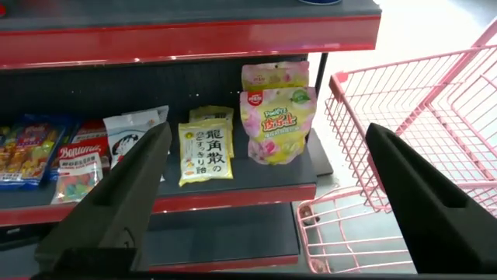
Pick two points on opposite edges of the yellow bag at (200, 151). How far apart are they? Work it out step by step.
Physical size ≈ 12.2 cm
Endpoints: (180, 154), (228, 149)
Apparent size = √((228 − 180)² + (154 − 149)²) = 48 px
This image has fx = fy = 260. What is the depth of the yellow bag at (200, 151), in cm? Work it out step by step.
Distance from the camera = focal length × physical size / apparent size = 260 × 12.2 / 48 = 66.1 cm
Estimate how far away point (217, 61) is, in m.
0.676
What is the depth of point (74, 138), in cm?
71.2
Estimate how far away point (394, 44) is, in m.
2.040
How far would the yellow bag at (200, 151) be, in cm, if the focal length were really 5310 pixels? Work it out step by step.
Distance from the camera = focal length × physical size / apparent size = 5310 × 12.2 / 48 = 1349.6 cm
